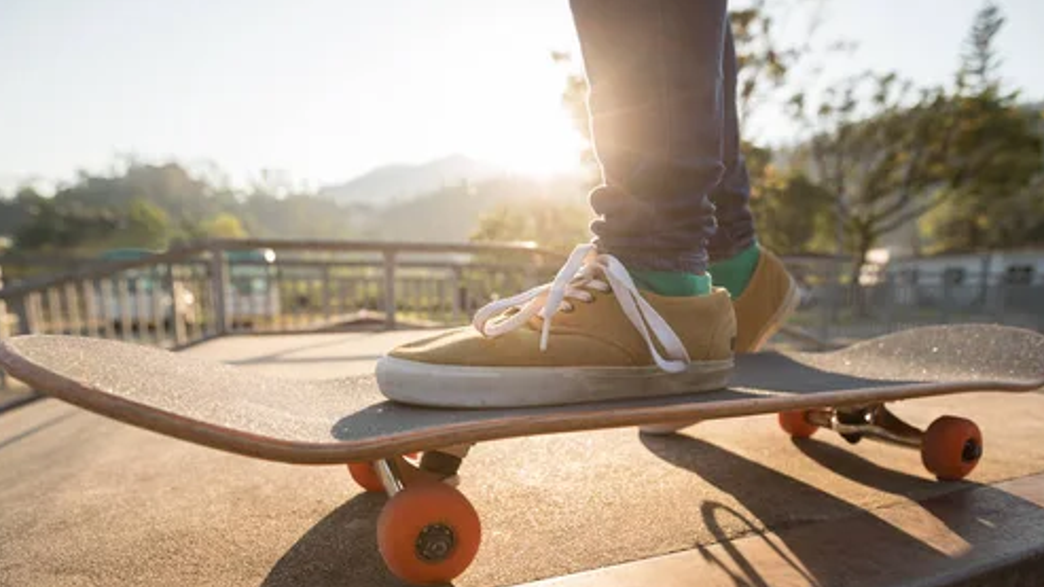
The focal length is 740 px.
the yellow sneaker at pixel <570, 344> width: 108 mm
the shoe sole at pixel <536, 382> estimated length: 249 mm
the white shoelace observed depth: 573 mm
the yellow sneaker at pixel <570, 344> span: 273 mm
